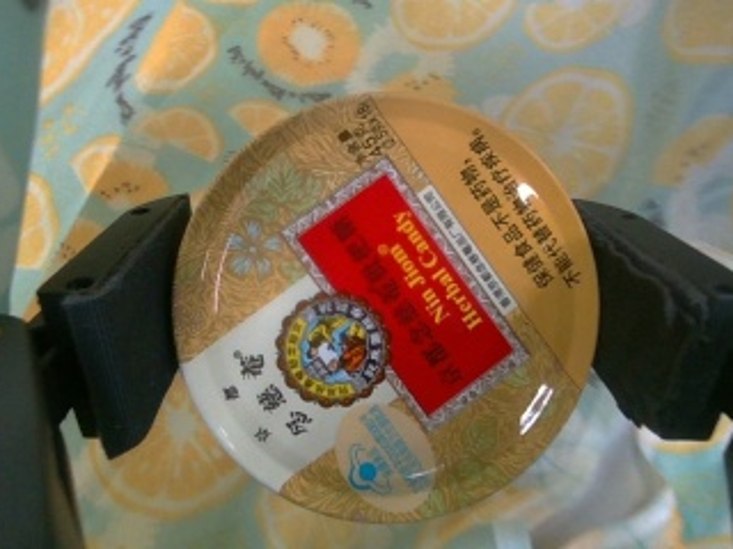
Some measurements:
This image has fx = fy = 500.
Which of the round gold candy tin at (385,309) and the point at (656,499) is at the greater distance from the camera? -> Given the round gold candy tin at (385,309) and the point at (656,499), the farther one from the lens is the point at (656,499).
Need to know how much deeper the point at (225,289) is than the point at (26,520). -> Along the depth axis, the point at (225,289) lies beyond the point at (26,520) by 1.2 in.
So how far away from us is the point at (477,417) in this picture? -> The photo places the point at (477,417) at a depth of 2.9 in.
which is deeper the point at (358,170) or the point at (525,42) -> Ranking the point at (358,170) and the point at (525,42) by depth, the farther comes out as the point at (525,42).
What's the camera depth reading for the point at (502,355)? -> The photo places the point at (502,355) at a depth of 2.9 in.
